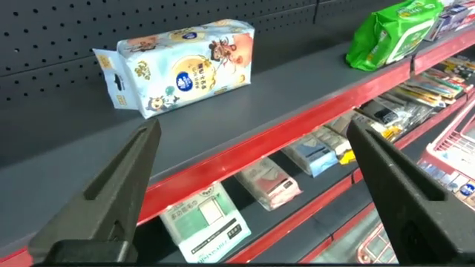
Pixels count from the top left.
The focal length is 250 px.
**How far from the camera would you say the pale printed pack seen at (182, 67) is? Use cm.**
38.4 cm.

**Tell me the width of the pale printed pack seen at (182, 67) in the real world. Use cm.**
11.9 cm.

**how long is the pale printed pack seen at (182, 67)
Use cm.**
25.9 cm.

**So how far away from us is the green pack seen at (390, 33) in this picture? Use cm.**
45.0 cm.

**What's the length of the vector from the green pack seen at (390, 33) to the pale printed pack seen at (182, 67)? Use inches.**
15.2 in.

